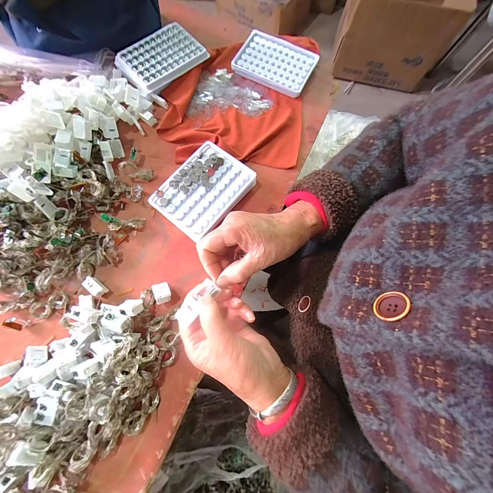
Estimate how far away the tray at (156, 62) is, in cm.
38.8
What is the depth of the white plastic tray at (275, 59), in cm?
41.8
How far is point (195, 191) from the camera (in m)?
0.332
